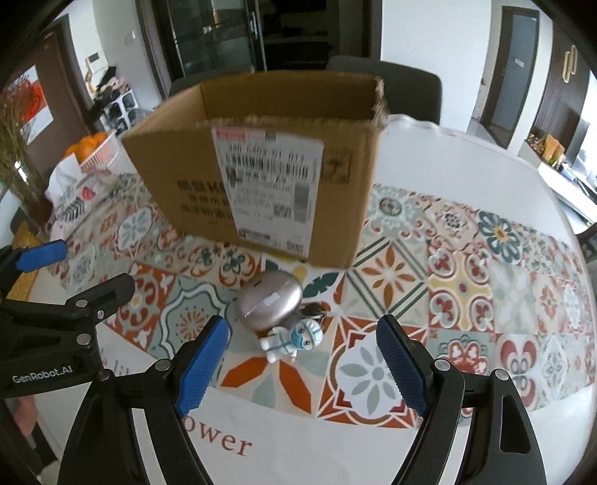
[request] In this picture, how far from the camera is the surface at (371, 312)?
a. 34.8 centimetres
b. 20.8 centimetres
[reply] b. 20.8 centimetres
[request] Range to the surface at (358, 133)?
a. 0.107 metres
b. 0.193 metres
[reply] a. 0.107 metres
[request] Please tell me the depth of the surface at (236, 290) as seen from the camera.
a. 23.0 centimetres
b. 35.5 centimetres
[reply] a. 23.0 centimetres
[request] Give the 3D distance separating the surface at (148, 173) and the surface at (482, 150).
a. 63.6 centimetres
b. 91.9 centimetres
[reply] a. 63.6 centimetres
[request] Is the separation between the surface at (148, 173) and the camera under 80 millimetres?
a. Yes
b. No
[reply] b. No
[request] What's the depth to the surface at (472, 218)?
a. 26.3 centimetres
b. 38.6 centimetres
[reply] a. 26.3 centimetres
